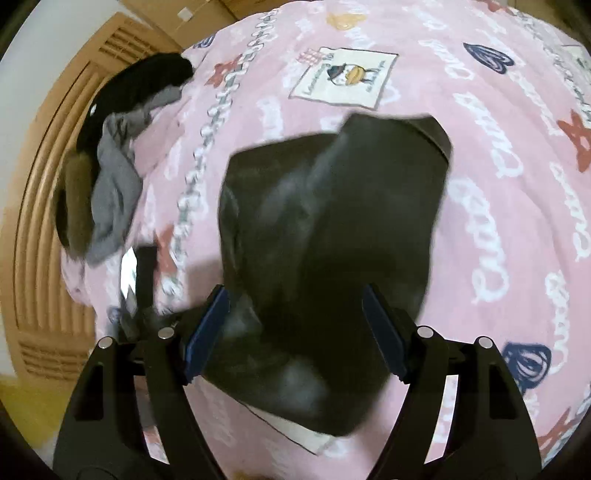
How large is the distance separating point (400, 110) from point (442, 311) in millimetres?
307

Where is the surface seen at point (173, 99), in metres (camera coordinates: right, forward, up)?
(-0.421, 0.603, 0.458)

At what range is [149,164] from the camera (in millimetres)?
525

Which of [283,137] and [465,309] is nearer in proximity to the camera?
[465,309]

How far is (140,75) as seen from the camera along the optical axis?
19.54 inches

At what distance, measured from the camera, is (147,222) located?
51.4 cm

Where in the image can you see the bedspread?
(498, 185)

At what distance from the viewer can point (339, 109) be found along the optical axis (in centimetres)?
35.2

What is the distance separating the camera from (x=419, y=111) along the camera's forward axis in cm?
29.1

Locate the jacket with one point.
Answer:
(332,229)

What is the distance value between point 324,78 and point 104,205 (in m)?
0.650

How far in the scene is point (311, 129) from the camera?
14.36 inches

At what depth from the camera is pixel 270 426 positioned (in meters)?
0.270

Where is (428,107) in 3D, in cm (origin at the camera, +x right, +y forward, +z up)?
(21.7, 28.5, 20.5)

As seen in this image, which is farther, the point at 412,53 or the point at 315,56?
the point at 315,56

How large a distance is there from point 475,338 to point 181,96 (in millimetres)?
963

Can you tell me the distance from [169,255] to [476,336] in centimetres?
57.1

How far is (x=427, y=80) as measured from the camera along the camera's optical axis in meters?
0.292

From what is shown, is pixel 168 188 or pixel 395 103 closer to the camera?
pixel 395 103
